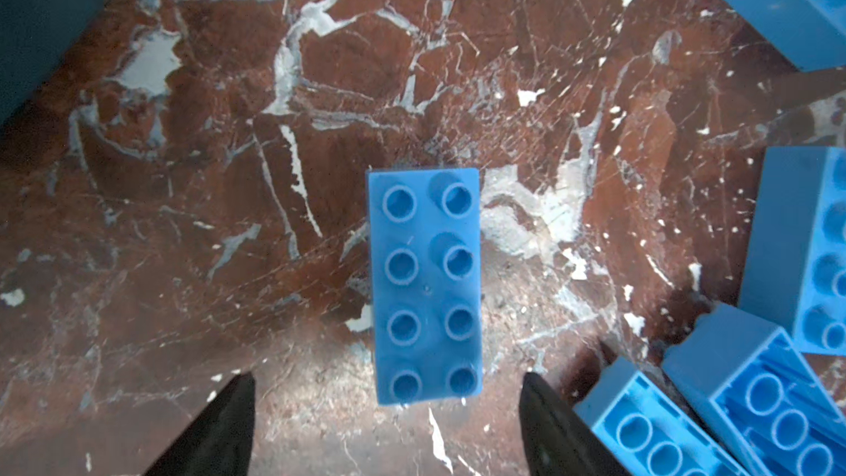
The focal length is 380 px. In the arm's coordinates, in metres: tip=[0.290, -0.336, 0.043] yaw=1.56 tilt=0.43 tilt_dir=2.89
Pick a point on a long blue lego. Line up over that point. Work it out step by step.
Long blue lego: at (426, 289)
Spot straight below the gripper: (378, 374)
Offset right in the picture ≈ 0.014 m
Offset up in the picture ≈ 0.022 m
Picture right, in the arm's axes = (cos(yaw), sin(yaw)) = (cos(1.56), sin(1.56)) = (0.011, 1.000)
Picture up, in the arm's axes = (-sin(yaw), cos(yaw)) = (-1.000, 0.011)
Move = offset right · picture right + offset up · picture up = 0.014 · (0.011, 1.000) + 0.022 · (-1.000, 0.011) = (-0.022, 0.014) m
Goal = tip + move = (0.290, -0.336) + (-0.022, 0.014) = (0.268, -0.322) m
Distance to move = √((-0.022)² + 0.014²) = 0.026 m
Already lined up (within 0.02 m)? 0.026 ≥ 0.02, so no
